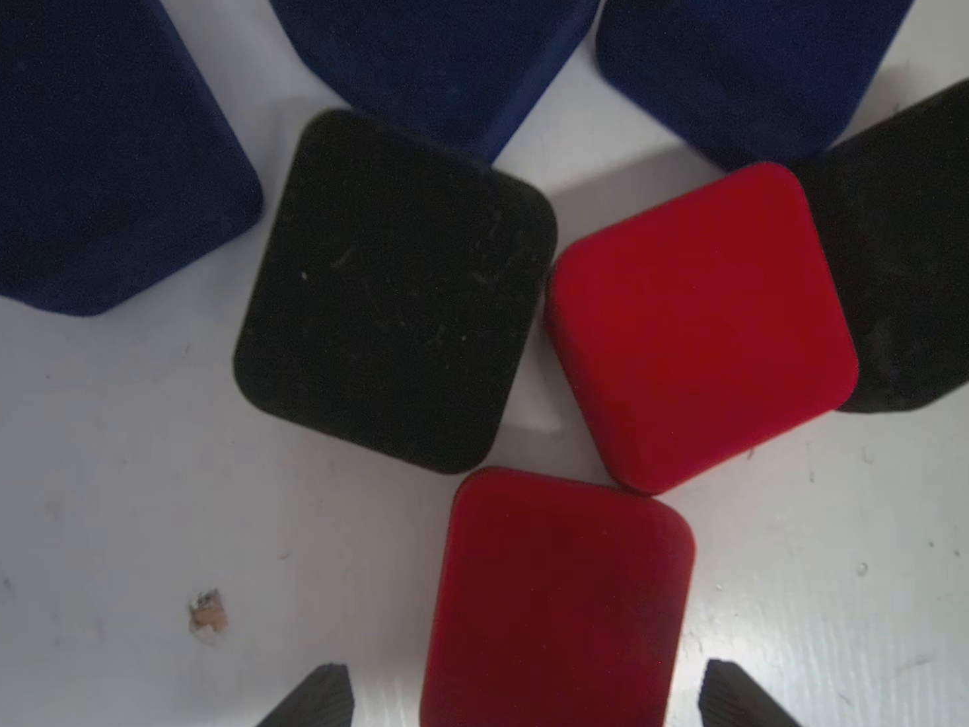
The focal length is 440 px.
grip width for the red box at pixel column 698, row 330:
0.064 meters
